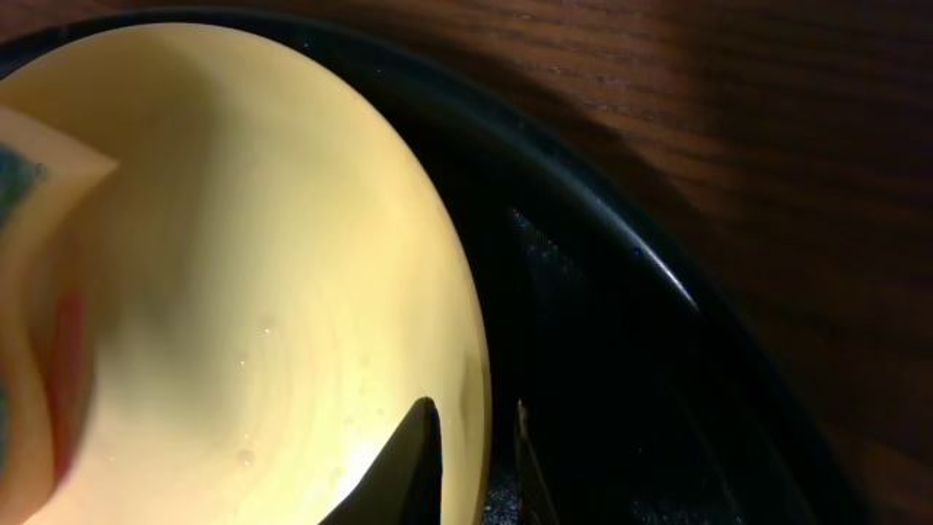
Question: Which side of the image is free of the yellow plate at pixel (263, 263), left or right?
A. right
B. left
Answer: A. right

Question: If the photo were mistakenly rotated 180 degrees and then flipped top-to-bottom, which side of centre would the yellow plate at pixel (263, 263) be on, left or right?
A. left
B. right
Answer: B. right

